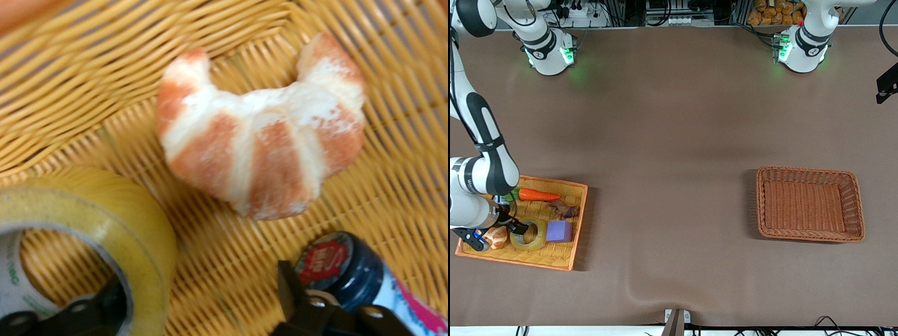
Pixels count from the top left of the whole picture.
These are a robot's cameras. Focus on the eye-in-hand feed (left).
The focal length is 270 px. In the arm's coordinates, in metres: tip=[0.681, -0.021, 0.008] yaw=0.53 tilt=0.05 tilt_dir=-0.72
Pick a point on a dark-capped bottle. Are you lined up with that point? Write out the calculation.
Dark-capped bottle: at (343, 269)
Where the gripper would land: (208, 260)
Offset right in the picture ≈ 0.070 m
Offset up in the picture ≈ 0.012 m (measured in the arm's xy plane; from this camera angle, the point appears below the landing spot)
Picture right, in the arm's axes = (cos(yaw), sin(yaw)) = (cos(0.53), sin(0.53)) = (0.863, 0.506)
Picture up, in the arm's axes = (-sin(yaw), cos(yaw)) = (-0.506, 0.863)
Move = offset right * picture right + offset up * picture up = 0.070 * (0.863, 0.506) + 0.012 * (-0.506, 0.863) = (0.054, 0.046) m
Goal = tip + move = (0.681, -0.021) + (0.054, 0.046) = (0.735, 0.025) m
Distance to move = sqrt(0.054^2 + 0.046^2) = 0.071 m
Lined up (within 0.02 m)? 0.071 >= 0.02, so no
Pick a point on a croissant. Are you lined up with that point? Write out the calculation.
Croissant: at (262, 140)
Where the gripper would land: (208, 260)
Offset right in the picture ≈ 0.026 m
Offset up in the picture ≈ 0.078 m
Picture right, in the arm's axes = (cos(yaw), sin(yaw)) = (cos(0.53), sin(0.53)) = (0.863, 0.506)
Picture up, in the arm's axes = (-sin(yaw), cos(yaw)) = (-0.506, 0.863)
Move = offset right * picture right + offset up * picture up = 0.026 * (0.863, 0.506) + 0.078 * (-0.506, 0.863) = (-0.017, 0.080) m
Goal = tip + move = (0.681, -0.021) + (-0.017, 0.080) = (0.664, 0.059) m
Distance to move = sqrt((-0.017)^2 + 0.080^2) = 0.082 m
Lined up (within 0.02 m)? 0.082 >= 0.02, so no
